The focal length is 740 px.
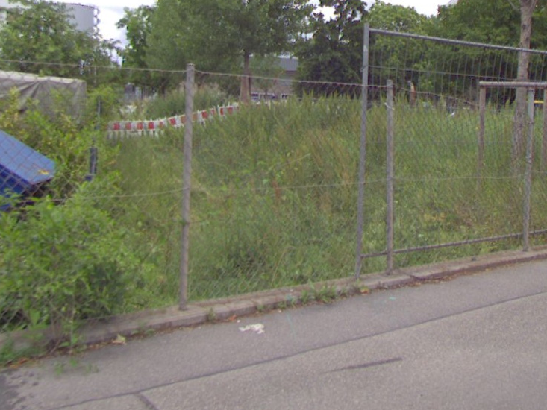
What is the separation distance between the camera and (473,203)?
936 cm

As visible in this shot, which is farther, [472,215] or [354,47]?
[354,47]

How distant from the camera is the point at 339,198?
11837mm

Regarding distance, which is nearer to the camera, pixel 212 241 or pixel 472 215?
pixel 472 215

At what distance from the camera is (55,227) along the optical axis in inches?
202

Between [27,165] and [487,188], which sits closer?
[487,188]

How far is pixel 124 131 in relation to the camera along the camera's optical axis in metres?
22.3

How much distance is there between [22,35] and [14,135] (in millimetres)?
9804

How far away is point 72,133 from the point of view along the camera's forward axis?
1481cm

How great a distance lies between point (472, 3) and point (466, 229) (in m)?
52.4

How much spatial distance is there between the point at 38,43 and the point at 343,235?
15.1 meters

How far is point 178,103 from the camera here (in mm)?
28216

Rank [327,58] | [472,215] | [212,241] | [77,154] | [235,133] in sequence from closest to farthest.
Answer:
[472,215] → [212,241] → [77,154] → [235,133] → [327,58]

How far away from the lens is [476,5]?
63195 mm

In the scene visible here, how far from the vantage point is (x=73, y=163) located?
12281 mm

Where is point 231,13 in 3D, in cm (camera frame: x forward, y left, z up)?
(2459, 141, 625)

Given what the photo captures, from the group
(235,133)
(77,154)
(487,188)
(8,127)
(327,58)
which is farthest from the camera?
(327,58)

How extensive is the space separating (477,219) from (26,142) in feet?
27.3

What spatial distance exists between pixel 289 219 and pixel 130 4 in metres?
63.7

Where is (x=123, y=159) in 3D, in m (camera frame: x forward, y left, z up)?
(18.29, 3.71, 1.08)

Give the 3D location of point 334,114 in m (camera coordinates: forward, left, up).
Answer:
(19.94, -1.66, 2.38)

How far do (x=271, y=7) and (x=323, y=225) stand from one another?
16.4 meters

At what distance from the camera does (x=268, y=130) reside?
16128mm
